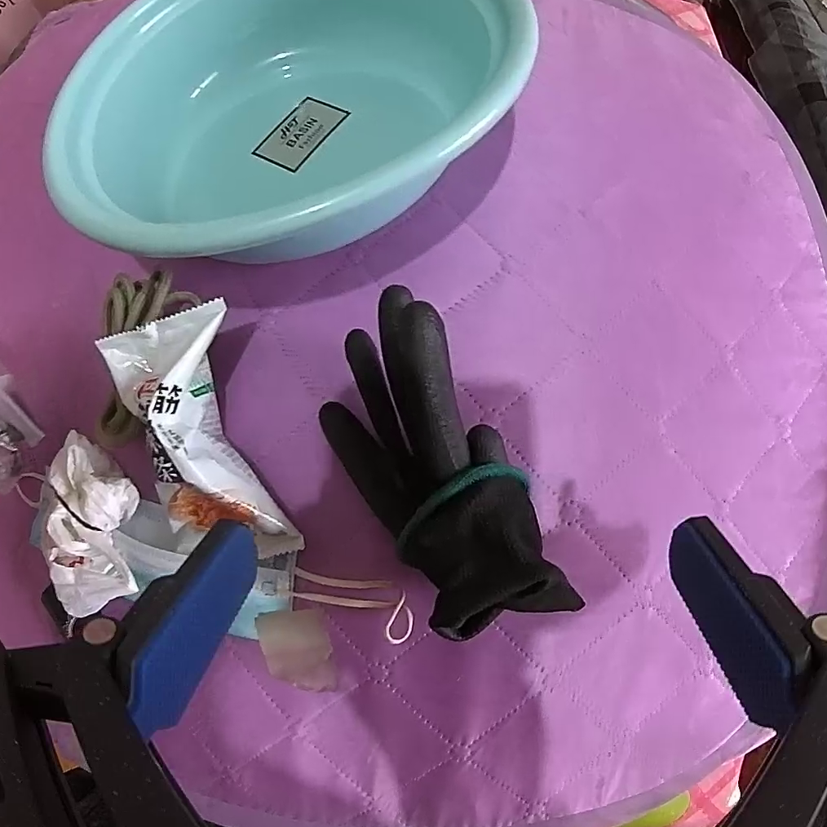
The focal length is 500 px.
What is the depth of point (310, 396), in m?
0.24
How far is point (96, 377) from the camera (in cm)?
23.3
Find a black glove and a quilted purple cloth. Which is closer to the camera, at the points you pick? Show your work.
Black glove: at (451, 501), depth ~ 18.1 cm
Quilted purple cloth: at (660, 332), depth ~ 25.4 cm
Compare the depths: 18.1 < 25.4
Closer to the camera: black glove
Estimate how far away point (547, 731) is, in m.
0.20
